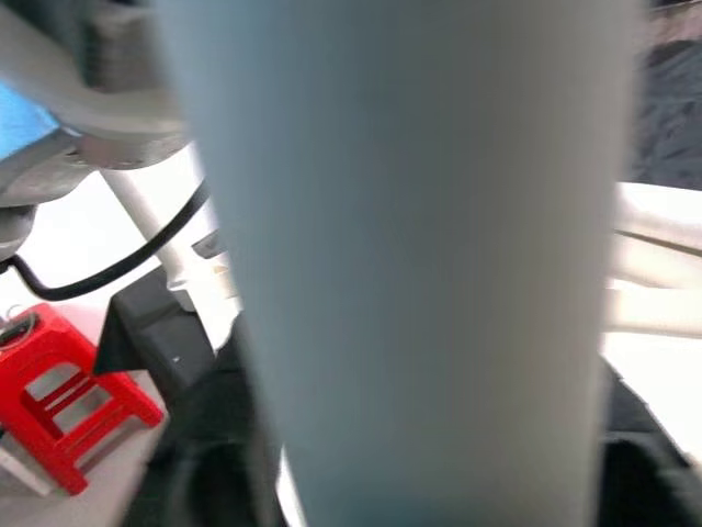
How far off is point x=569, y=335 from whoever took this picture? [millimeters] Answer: 53 mm or so.
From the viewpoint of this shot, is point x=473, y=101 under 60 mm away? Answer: yes
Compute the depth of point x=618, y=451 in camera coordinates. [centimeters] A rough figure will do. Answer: The camera is 6 cm from point x=618, y=451.
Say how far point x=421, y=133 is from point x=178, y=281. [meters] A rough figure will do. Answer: Roughly 0.52 m in a straight line.
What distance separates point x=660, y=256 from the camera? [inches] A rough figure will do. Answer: I'd say 14 in.
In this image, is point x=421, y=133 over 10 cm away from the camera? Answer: no
